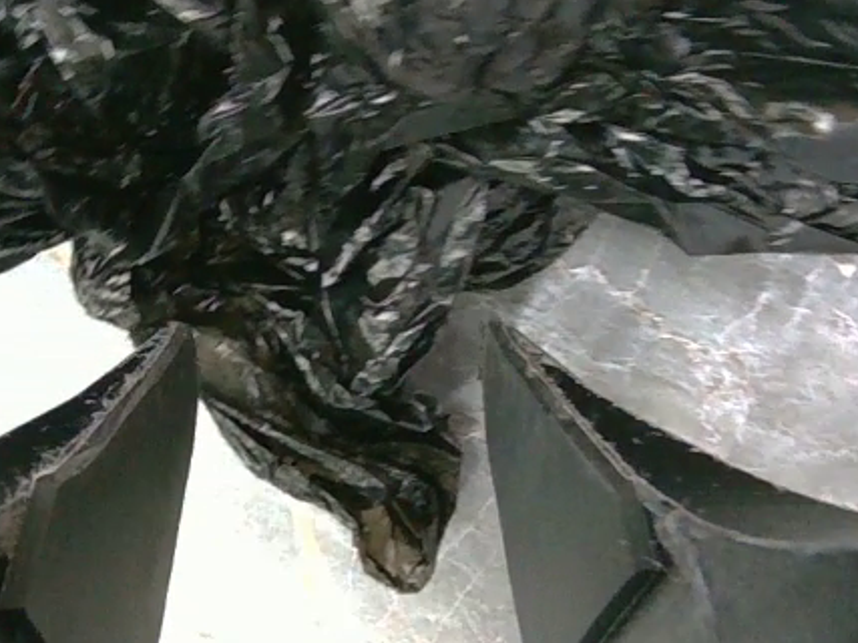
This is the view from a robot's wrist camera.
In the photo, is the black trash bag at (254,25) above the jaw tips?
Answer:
Yes.
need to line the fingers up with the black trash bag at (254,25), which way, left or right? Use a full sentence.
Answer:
Relative to the end effector, the black trash bag falls on the left.
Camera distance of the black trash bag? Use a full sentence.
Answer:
The camera sees the black trash bag at a depth of 0.13 m.
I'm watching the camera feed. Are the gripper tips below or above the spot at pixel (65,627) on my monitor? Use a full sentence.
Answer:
The gripper tips appear above the spot at pixel (65,627) in the picture.
